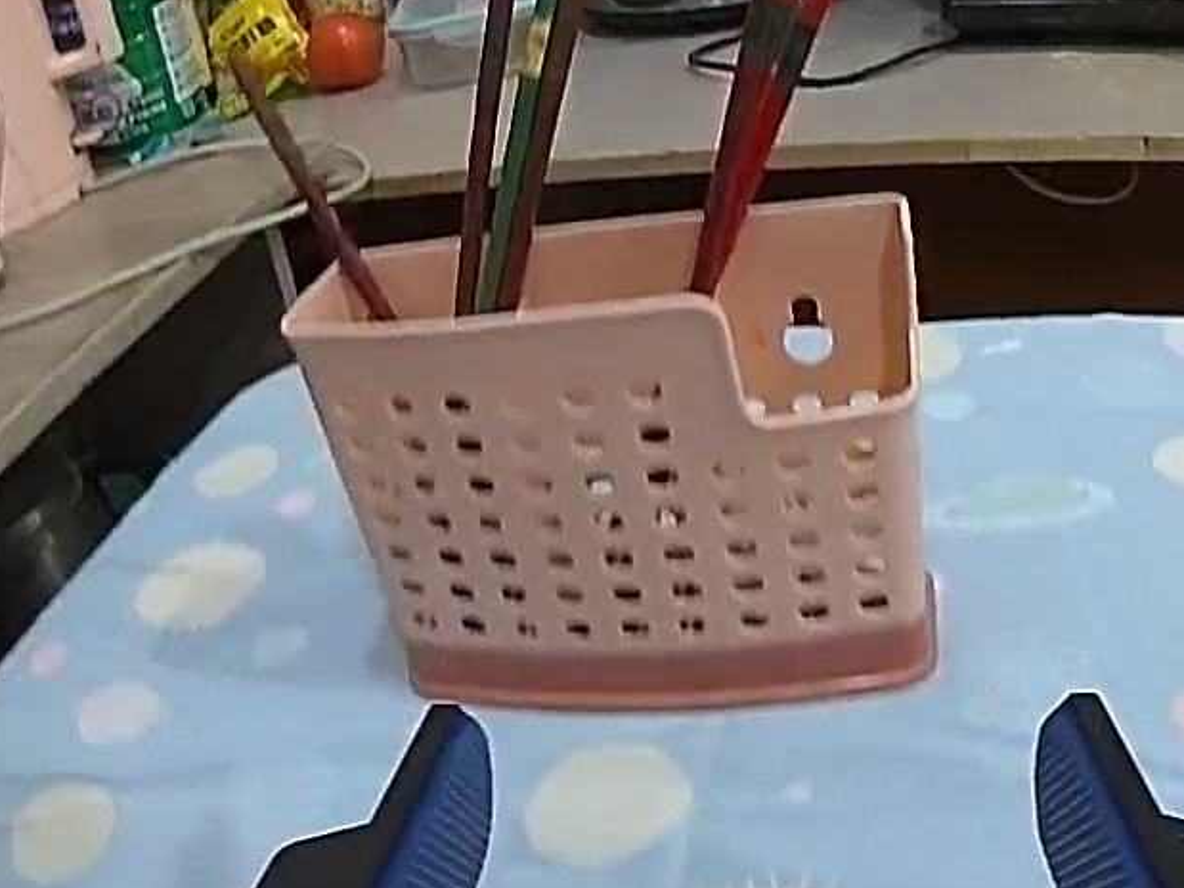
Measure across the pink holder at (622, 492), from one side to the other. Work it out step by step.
Physical size ≈ 15.8 cm
Edges: (591, 222), (639, 708)
Size in the image = √((639 - 591)² + (708 - 222)²) = 488 px
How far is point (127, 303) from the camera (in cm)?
58.3
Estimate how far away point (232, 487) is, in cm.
53.7
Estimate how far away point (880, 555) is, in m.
0.355
